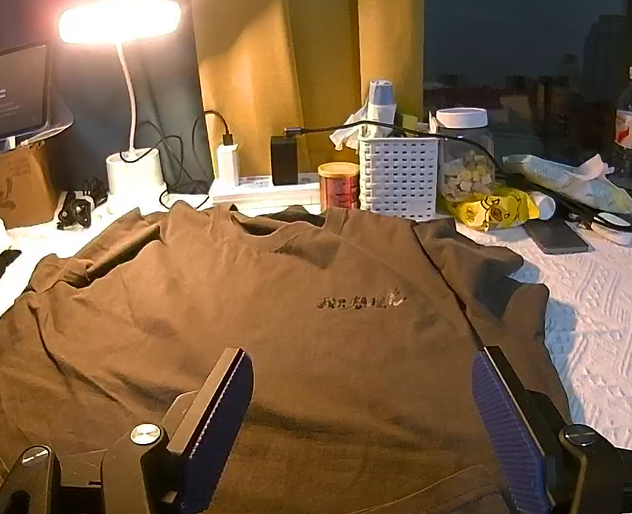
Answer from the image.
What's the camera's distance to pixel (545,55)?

About 67.6 centimetres

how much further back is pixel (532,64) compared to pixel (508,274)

About 29.9 centimetres

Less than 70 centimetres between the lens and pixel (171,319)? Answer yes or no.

Yes

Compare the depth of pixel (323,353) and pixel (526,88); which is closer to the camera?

Pixel (323,353)

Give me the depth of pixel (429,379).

About 27.7 centimetres

